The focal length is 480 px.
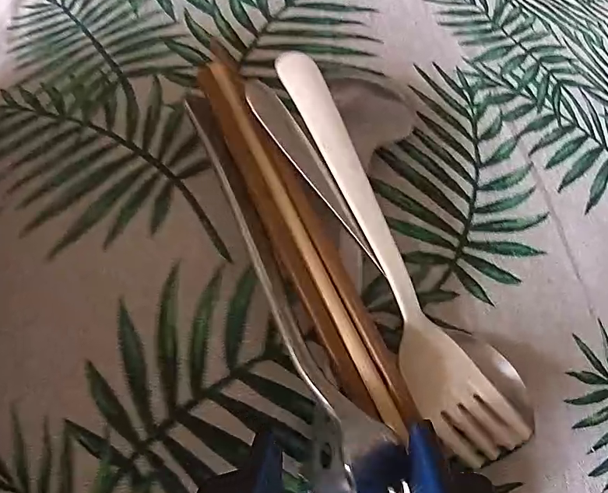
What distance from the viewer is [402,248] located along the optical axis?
157 millimetres

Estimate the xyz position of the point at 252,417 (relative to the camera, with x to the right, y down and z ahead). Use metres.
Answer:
(-0.015, 0.047, 0.128)

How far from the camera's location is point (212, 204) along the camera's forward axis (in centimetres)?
15.5

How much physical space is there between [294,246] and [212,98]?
6.6 centimetres

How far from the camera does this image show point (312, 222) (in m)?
0.146

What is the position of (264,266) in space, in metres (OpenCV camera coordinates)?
(-0.012, 0.006, 0.145)

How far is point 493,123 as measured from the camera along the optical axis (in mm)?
189

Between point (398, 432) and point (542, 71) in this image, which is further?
point (542, 71)

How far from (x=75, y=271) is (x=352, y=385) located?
9.2 centimetres

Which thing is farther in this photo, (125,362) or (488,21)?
(488,21)

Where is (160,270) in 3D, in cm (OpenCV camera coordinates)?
(-4.4, 0.7, 14.3)

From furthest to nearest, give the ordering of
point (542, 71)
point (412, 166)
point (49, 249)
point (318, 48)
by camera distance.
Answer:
point (542, 71)
point (318, 48)
point (412, 166)
point (49, 249)

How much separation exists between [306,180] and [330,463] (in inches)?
3.37

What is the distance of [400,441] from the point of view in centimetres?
11.3

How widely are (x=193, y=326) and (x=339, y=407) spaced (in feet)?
0.160

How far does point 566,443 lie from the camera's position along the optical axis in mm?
134

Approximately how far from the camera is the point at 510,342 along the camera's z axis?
147 mm

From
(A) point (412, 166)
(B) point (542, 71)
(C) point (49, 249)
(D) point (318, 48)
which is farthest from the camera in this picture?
(B) point (542, 71)

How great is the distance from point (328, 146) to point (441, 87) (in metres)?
0.075

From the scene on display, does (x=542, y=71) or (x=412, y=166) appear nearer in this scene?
(x=412, y=166)

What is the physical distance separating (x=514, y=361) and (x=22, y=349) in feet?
0.519

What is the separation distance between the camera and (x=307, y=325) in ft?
0.455

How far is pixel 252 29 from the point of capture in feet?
0.637
